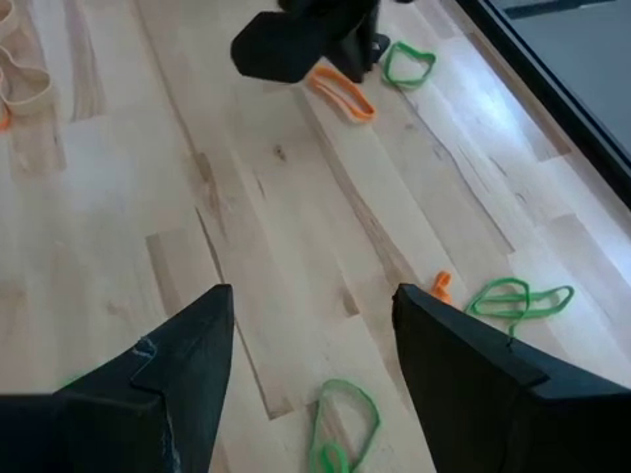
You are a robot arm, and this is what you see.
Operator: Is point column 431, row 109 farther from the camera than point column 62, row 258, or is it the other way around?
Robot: point column 431, row 109
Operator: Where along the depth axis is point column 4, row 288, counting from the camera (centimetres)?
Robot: roughly 28cm
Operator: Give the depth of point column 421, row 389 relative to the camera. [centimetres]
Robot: roughly 9cm
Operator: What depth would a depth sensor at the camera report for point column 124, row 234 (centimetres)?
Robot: roughly 31cm
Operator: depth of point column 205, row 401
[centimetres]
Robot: roughly 8cm
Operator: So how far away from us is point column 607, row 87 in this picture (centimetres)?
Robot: roughly 181cm
